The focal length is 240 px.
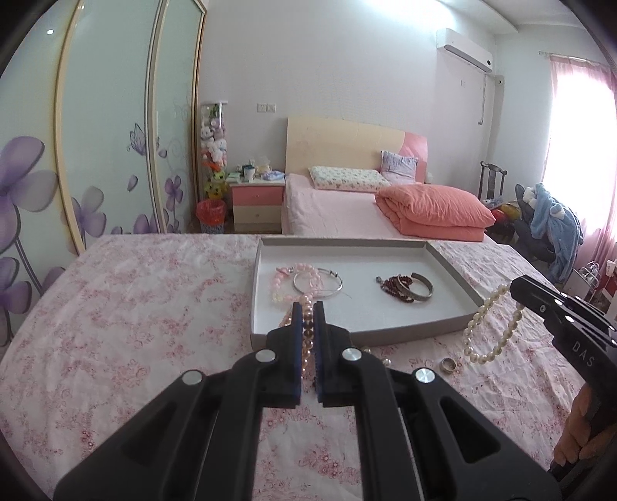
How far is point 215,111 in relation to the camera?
5.397 ft

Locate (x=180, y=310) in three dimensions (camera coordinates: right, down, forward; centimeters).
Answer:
(-16.7, 7.7, 27.2)

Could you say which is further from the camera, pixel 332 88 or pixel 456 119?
pixel 456 119

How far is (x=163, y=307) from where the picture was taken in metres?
0.270

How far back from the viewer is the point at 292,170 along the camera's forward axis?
2.085 meters

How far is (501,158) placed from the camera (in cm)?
203.1

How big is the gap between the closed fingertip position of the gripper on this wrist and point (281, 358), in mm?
53

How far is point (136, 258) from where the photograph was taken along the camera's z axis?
358 millimetres

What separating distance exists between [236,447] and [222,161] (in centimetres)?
214.4

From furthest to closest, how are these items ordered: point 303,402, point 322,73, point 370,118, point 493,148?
point 493,148
point 370,118
point 322,73
point 303,402

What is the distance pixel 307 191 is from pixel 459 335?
1.587 m

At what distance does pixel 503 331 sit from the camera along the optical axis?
0.845 feet

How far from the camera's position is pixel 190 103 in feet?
5.252

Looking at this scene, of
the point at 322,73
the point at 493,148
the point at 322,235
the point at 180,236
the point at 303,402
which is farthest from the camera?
the point at 493,148

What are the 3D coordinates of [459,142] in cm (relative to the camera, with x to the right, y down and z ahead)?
(179.8, -129.1, 216.5)

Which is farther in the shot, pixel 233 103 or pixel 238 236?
pixel 233 103

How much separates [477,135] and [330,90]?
1952 millimetres

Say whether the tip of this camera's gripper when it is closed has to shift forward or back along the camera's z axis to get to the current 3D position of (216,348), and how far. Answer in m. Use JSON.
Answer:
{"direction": "forward", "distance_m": 0.100}

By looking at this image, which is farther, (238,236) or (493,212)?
(493,212)

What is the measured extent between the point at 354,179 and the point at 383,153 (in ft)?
1.734

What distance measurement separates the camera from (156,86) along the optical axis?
3.127 feet

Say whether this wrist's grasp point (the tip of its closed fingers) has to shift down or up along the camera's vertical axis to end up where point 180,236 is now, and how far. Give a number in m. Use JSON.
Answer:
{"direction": "up", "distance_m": 0.065}

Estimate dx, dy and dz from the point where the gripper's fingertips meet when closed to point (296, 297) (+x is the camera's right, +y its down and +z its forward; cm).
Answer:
(-1.4, 2.4, 16.8)

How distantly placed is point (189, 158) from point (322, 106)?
129.4 cm

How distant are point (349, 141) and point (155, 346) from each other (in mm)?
2208

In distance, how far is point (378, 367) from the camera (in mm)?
70

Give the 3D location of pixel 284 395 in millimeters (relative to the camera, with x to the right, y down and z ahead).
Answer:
(-7, 45, 64)
